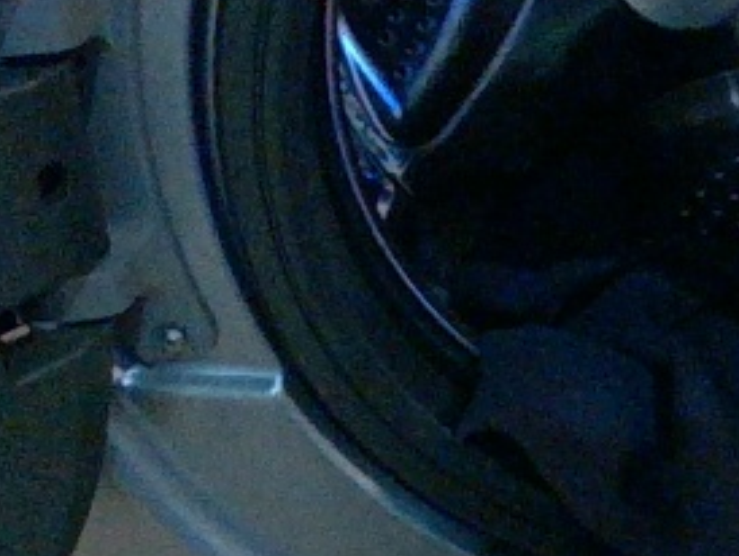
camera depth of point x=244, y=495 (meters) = 0.412
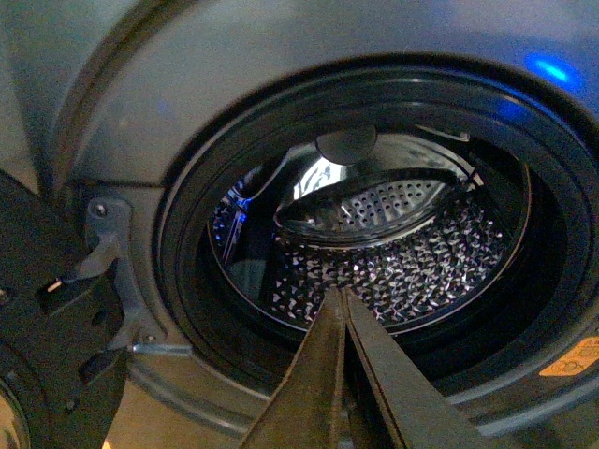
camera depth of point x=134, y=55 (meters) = 0.200
